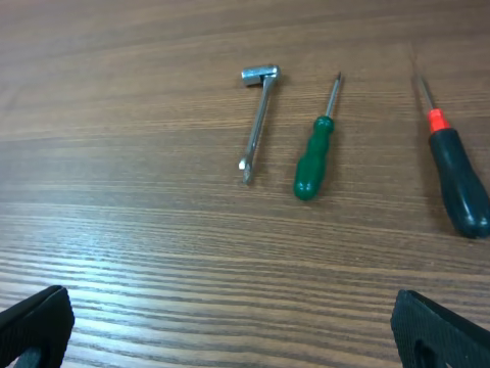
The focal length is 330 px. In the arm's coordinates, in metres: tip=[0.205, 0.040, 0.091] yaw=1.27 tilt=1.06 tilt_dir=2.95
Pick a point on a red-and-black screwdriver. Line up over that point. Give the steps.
Red-and-black screwdriver: pixel (467, 202)
Spot straight below the gripper: (272, 359)
Error right in the image ≈ 0.118 m
Error up in the image ≈ 0.073 m
Image right, in the arm's axes = (cos(yaw), sin(yaw)) = (cos(1.27), sin(1.27)) = (0.296, 0.955)
Image up, in the arm's axes = (-sin(yaw), cos(yaw)) = (-0.955, 0.296)
Move = error right × image right + error up × image up = 0.118 × (0.296, 0.955) + 0.073 × (-0.955, 0.296) = (-0.035, 0.134) m
Target = tip + move = (0.205, 0.040) + (-0.035, 0.134) = (0.170, 0.174) m
Length of the move = √((-0.035)² + 0.134²) = 0.138 m
Lined up already (within 0.02 m)? 0.138 ≥ 0.02, so no
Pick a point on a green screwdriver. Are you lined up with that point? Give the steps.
Green screwdriver: pixel (310, 168)
Spot straight below the gripper: (272, 359)
Error right in the image ≈ 0.035 m
Error up in the image ≈ 0.112 m
Image right, in the arm's axes = (cos(yaw), sin(yaw)) = (cos(1.27), sin(1.27)) = (0.296, 0.955)
Image up, in the arm's axes = (-sin(yaw), cos(yaw)) = (-0.955, 0.296)
Move = error right × image right + error up × image up = 0.035 × (0.296, 0.955) + 0.112 × (-0.955, 0.296) = (-0.097, 0.067) m
Target = tip + move = (0.205, 0.040) + (-0.097, 0.067) = (0.108, 0.107) m
Length of the move = √((-0.097)² + 0.067²) = 0.118 m
Lined up (within 0.02 m)? 0.118 ≥ 0.02, so no
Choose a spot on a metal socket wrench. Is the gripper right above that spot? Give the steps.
Metal socket wrench: pixel (262, 76)
Spot straight below the gripper: (272, 359)
Error right in the image ≈ 0.008 m, after correcting for the viewing angle (in raw pixels, the point is left of the landing spot)
Error up in the image ≈ 0.230 m
Image right, in the arm's axes = (cos(yaw), sin(yaw)) = (cos(1.27), sin(1.27)) = (0.296, 0.955)
Image up, in the arm's axes = (-sin(yaw), cos(yaw)) = (-0.955, 0.296)
Move = error right × image right + error up × image up = 0.008 × (0.296, 0.955) + 0.230 × (-0.955, 0.296) = (-0.217, 0.076) m
Target = tip + move = (0.205, 0.040) + (-0.217, 0.076) = (-0.012, 0.116) m
Length of the move = √((-0.217)² + 0.076²) = 0.230 m
Lined up (within 0.02 m)? 0.230 ≥ 0.02, so no
